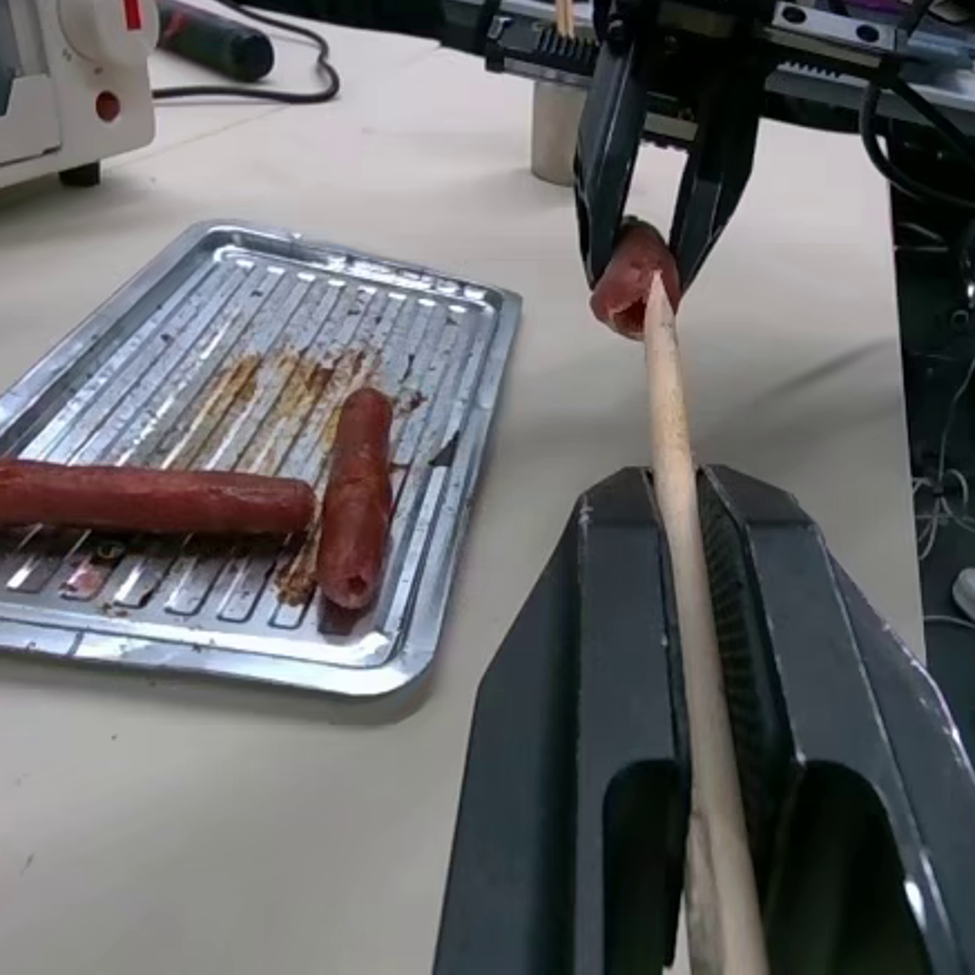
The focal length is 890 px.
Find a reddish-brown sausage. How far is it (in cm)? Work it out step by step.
Pixel: (360, 489)
Endpoints: (324, 495), (391, 503)
Apparent span = √((391 − 324)² + (503 − 495)²) = 67 px
Physical span ≈ 1.7 cm
Depth = focal length × physical span / apparent span = 890 × 1.7 / 67 = 22.6 cm
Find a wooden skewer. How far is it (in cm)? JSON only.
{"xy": [723, 906], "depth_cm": 6.3}
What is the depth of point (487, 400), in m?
0.29
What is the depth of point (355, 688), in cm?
19.1
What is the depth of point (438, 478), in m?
0.26
